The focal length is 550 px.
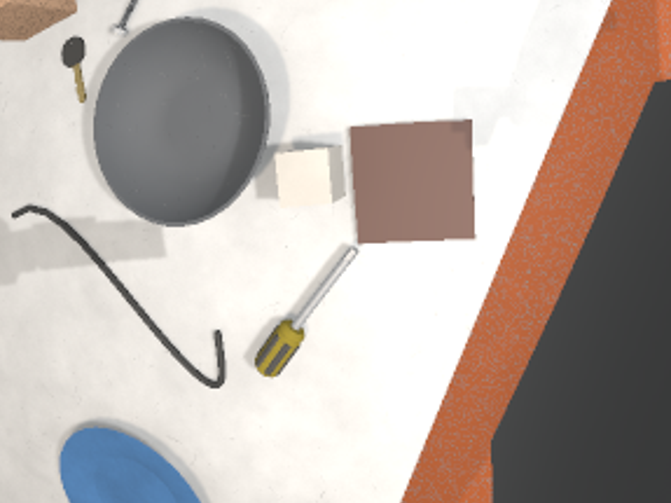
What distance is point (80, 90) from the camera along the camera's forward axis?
16.91 inches

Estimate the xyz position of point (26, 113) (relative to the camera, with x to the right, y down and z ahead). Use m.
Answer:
(-0.291, -0.135, 0.453)

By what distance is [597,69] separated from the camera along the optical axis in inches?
41.85

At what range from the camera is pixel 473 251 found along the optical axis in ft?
1.25

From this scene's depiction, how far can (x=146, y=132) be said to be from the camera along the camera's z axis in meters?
0.41

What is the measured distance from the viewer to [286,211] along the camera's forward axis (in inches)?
16.12

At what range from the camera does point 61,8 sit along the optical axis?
39.9 cm

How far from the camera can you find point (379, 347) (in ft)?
1.36

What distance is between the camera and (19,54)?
0.44 m
